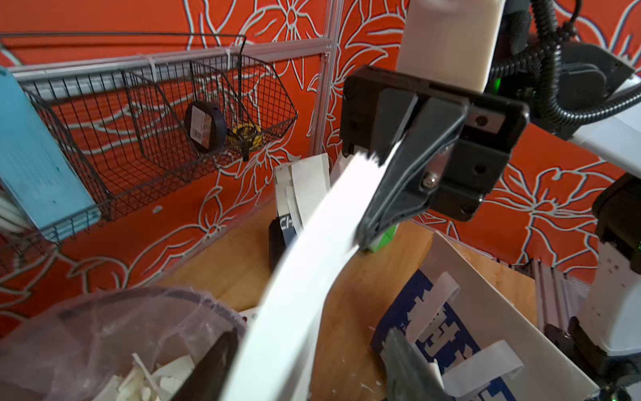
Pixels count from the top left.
Input: How far away does the surface at (49, 237) sit from the point where this was shot? I need it in cm.
Output: About 25.1cm.
Input: depth of the surface at (253, 172)
I need it in cm.
Output: About 74.8cm.
Input: am i right that the surface at (298, 175) is further from camera than the surface at (541, 377)
Write 1 for yes and 0 for no.
Output: 1
Input: Report the depth value at the surface at (12, 270). I need it in cm.
Output: About 36.0cm.
Input: How far into the scene is the surface at (402, 344), counting from the camera? I need it in cm.
Output: About 8.6cm.
Input: dist the surface at (402, 344) to the surface at (49, 237)? I need it in cm.
Output: About 33.4cm.
Input: In the actual world, the surface at (359, 301) is how far from the surface at (298, 175)? I need it in cm.
Output: About 29.2cm.
Input: Say how far the surface at (541, 377) is from the surface at (253, 172). I need it in cm.
Output: About 66.7cm.
